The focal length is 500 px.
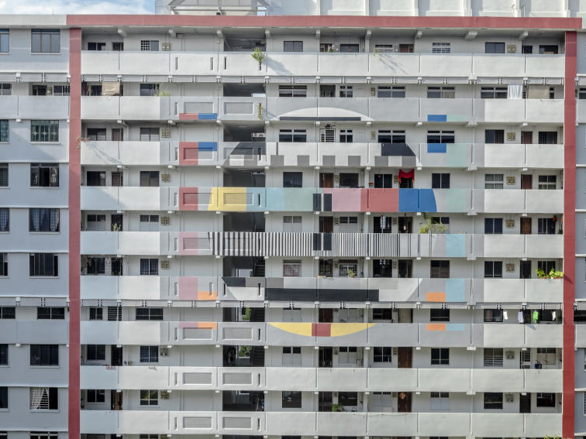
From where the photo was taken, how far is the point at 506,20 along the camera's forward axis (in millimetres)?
20331

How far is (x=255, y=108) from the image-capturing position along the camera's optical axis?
20982 millimetres

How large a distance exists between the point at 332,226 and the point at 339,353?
17.9ft

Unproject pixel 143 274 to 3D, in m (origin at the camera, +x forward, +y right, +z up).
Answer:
(21.68, -6.33, -2.34)

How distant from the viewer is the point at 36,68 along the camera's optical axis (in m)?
21.6

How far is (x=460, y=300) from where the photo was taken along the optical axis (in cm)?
2045

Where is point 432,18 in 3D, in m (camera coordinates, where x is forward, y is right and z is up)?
(20.48, 5.73, 8.21)

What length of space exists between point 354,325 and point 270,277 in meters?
3.97

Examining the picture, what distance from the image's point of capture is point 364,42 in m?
21.6

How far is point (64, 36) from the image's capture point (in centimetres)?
2147

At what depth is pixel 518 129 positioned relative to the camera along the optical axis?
21219 mm

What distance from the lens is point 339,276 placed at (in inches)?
846

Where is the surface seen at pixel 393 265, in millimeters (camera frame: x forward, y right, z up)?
(21504, 4320, -1969)

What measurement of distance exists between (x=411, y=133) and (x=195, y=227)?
998 cm

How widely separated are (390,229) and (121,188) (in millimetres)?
11415

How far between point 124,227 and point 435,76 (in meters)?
14.5

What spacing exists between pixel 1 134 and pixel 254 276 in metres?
12.1

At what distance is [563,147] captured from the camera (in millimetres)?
20343
